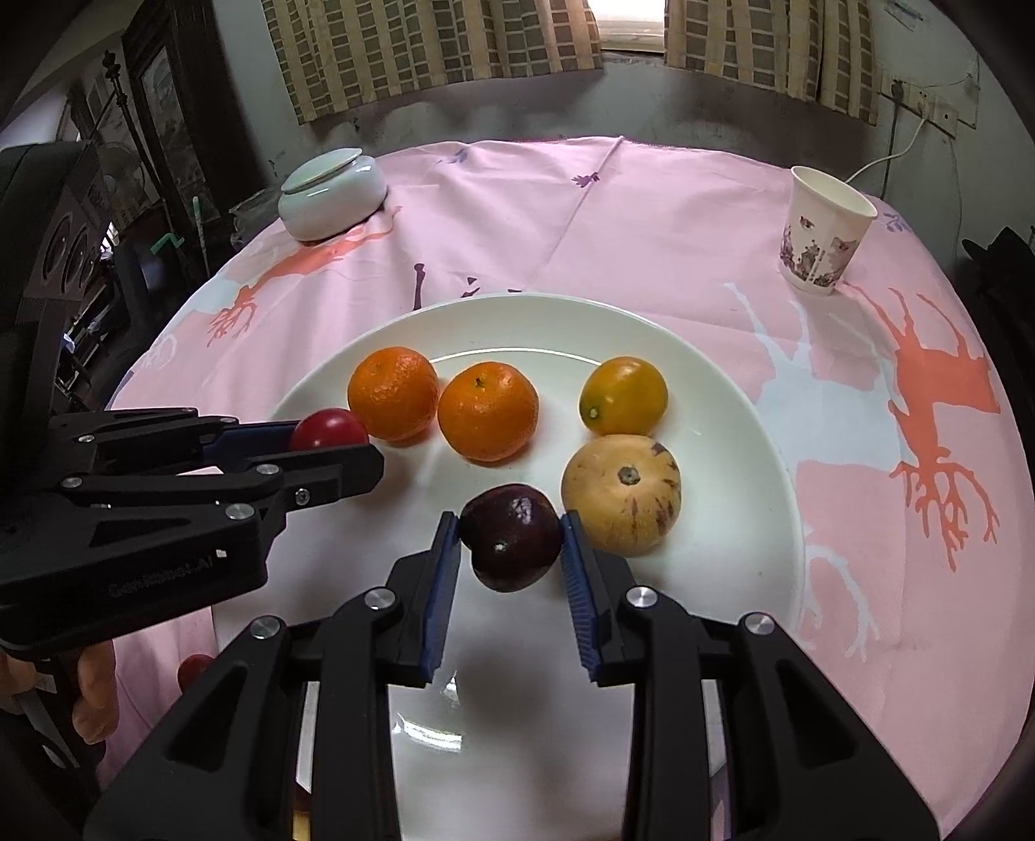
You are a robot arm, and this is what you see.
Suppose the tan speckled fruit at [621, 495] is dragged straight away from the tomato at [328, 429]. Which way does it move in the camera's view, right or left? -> right
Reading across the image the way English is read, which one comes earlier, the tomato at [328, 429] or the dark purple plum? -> the tomato
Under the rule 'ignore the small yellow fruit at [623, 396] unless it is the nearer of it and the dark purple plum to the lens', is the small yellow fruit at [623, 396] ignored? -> yes
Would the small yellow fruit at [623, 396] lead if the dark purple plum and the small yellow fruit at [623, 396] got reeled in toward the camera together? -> no
